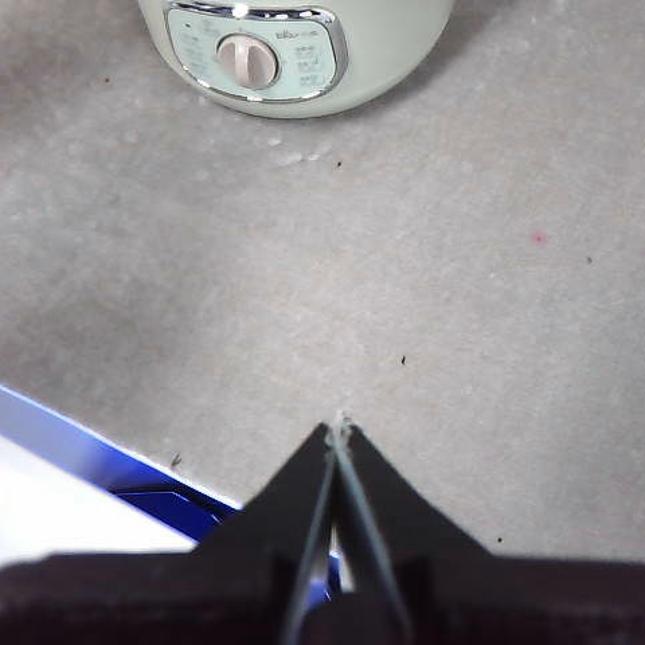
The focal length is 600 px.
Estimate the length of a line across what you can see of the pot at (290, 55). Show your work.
True span: about 19.1 cm
Opposite edges: (163, 59), (422, 59)
Apparent span = 422 - 163 = 259 px
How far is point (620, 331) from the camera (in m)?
0.401
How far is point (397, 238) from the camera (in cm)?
43.9
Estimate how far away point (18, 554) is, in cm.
37.9
